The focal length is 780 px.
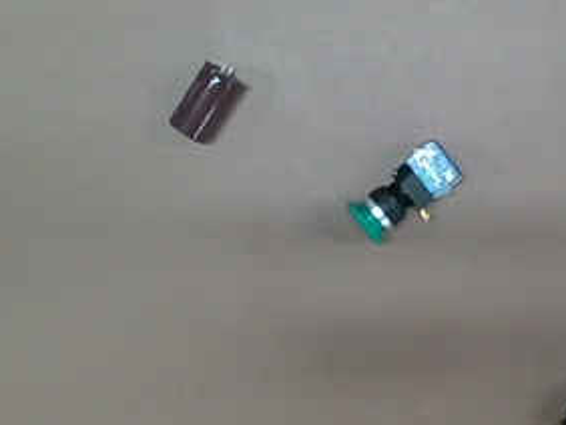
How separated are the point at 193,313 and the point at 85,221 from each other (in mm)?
105

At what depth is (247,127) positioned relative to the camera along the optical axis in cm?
56.9

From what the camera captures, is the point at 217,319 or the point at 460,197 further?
the point at 217,319

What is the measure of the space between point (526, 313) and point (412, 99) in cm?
17.8

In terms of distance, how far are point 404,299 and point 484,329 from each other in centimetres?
6.4

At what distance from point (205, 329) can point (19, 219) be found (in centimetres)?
16.0

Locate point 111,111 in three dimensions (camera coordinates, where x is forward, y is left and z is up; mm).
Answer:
(583, 121, 72)

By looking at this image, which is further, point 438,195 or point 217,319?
point 217,319

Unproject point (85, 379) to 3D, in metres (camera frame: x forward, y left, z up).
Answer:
(0.613, 0.149, -0.129)

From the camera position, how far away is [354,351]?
57.8cm

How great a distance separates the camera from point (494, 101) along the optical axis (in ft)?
1.772

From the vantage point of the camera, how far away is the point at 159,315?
1.960 feet

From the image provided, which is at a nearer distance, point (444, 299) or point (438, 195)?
point (438, 195)

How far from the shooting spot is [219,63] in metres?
0.567

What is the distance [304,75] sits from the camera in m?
0.559

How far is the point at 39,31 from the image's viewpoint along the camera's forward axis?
584mm

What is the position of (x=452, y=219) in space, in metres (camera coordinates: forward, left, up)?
(0.555, -0.124, -0.005)

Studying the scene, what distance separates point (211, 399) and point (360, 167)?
0.211 m

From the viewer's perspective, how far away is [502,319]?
55.8 cm

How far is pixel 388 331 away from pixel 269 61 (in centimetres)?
21.5

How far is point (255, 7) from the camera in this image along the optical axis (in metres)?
0.558
